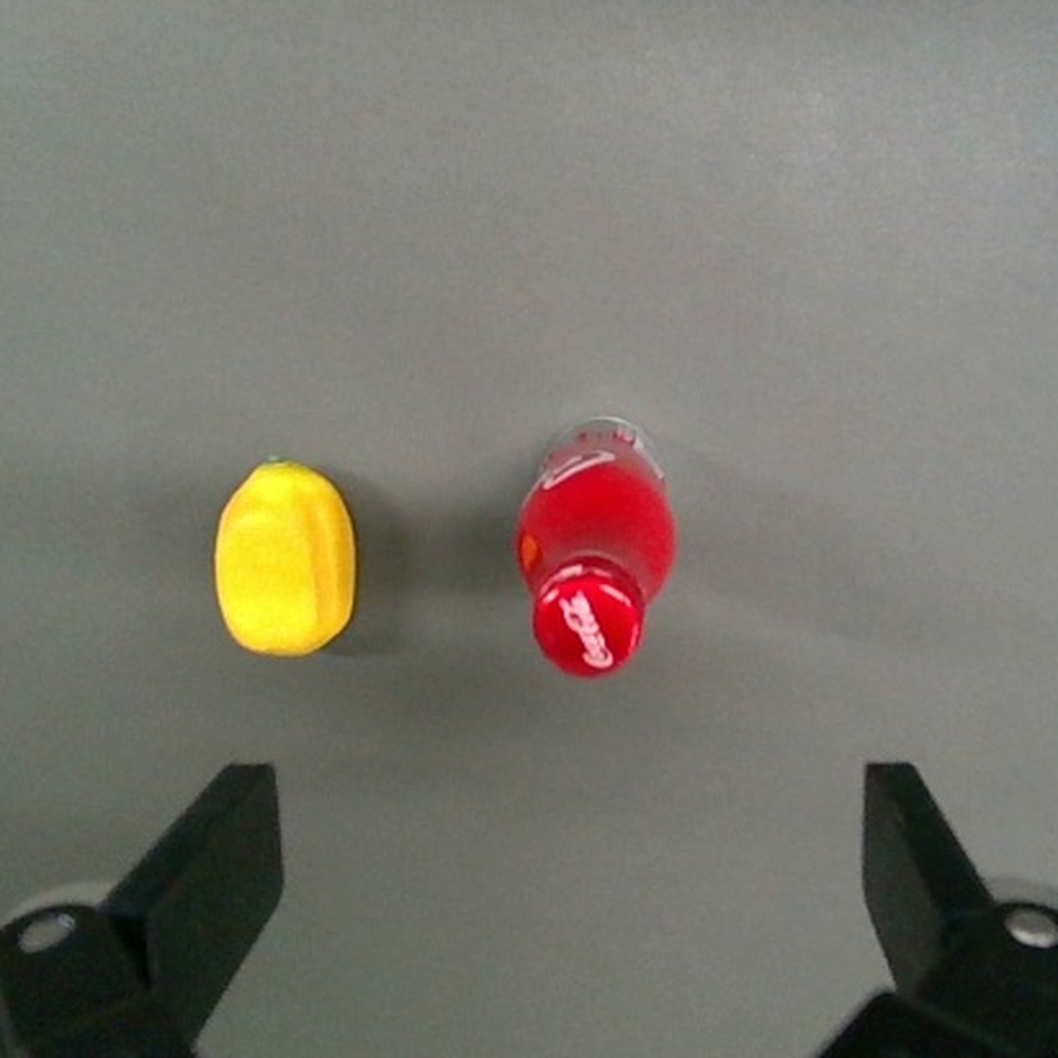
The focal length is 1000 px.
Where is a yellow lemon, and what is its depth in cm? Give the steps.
Pixel: (284, 559)
Opposite edges: (287, 462), (287, 655)
Span in pixels = 655 - 462 = 193 px
Physical span: about 7.5 cm
Depth = focal length * physical span / span in pixels = 1000 * 7.5 / 193 = 38.9 cm
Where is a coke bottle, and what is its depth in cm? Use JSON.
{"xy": [598, 554], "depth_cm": 25.4}
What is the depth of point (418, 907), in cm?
44.7
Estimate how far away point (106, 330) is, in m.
0.401
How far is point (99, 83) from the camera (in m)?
0.385
